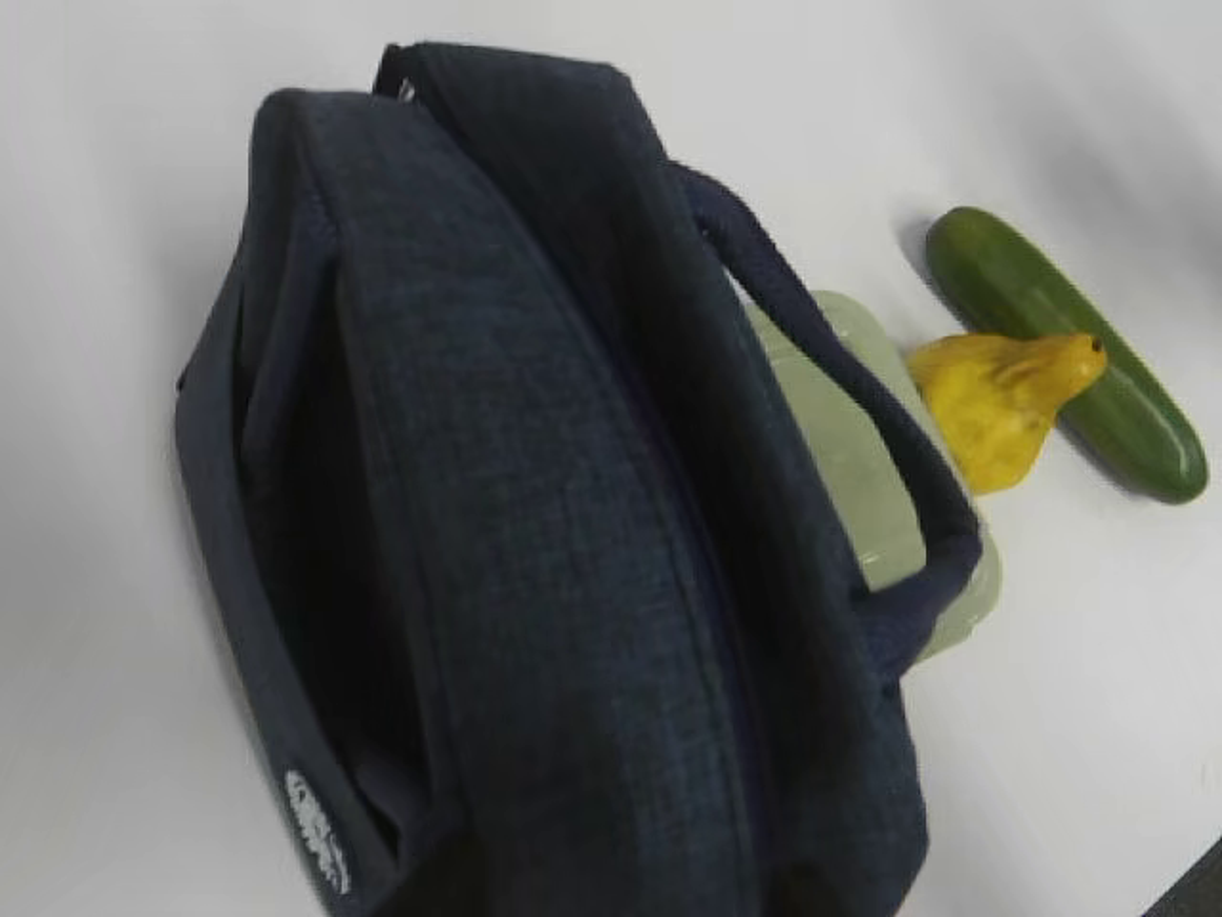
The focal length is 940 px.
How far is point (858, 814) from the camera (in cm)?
18.1
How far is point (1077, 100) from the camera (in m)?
0.566
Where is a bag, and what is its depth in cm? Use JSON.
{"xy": [566, 648], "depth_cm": 16.0}
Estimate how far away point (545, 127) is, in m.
0.234
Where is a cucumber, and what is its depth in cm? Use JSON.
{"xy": [995, 277], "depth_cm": 45.1}
